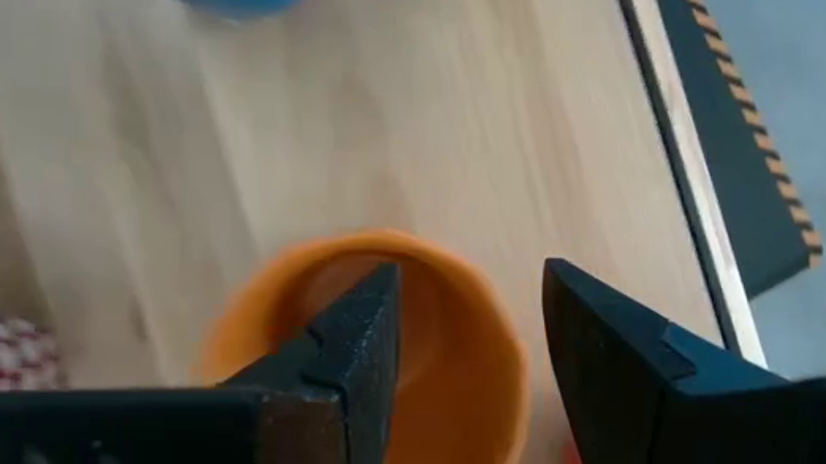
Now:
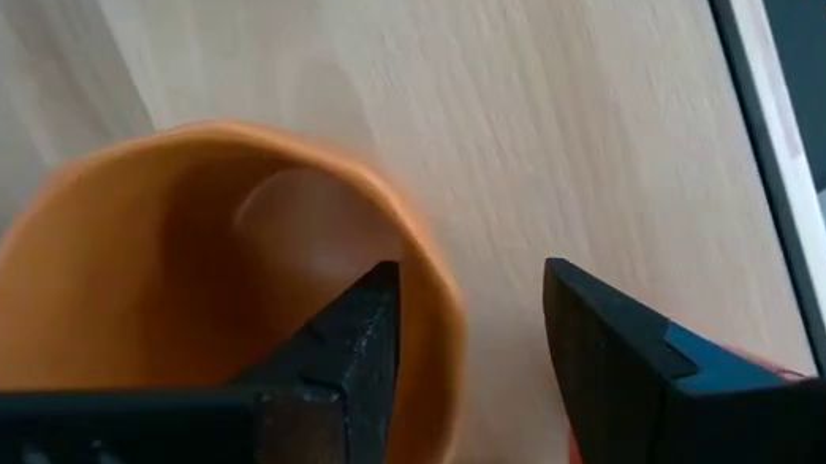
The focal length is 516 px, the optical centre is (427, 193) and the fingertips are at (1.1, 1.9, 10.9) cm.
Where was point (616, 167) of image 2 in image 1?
[598, 263]
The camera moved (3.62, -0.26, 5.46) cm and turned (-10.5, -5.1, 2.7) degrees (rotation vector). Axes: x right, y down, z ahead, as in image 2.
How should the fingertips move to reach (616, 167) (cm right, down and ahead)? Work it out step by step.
Match in image 1: (598, 263)
Lens distortion: small
Corrected for the turn = (598, 263) rotated by (10.5, 5.1, -2.7) degrees = (650, 159)
Parallax in x = 650 − 616 = 34 px
Pixels from centre = 650 − 427 = 223 px
Depth = (focal length × move right − pixels from centre × move ahead) / parallax = (516 × 3.62 − 223 × 5.46) / 34 = (1867.92 − 1217.58) / 34 = 650.34 / 34 = 19.1 cm
Right of the camera = (x − centre x) × depth / focal length = (616 − 427) × 19.1 / 516 = 7.0 cm
Down from the camera = (y − centre y) × depth / focal length = (167 − 193) × 19.1 / 516 = -1.0 cm
Offset = (right, down, depth) − fingertips = (7.0, -1.0, 19.1) − (1.1, 1.9, 10.9) = (5.9, -2.9, 8.2) cm
Would the fingertips close on that exact spot? no
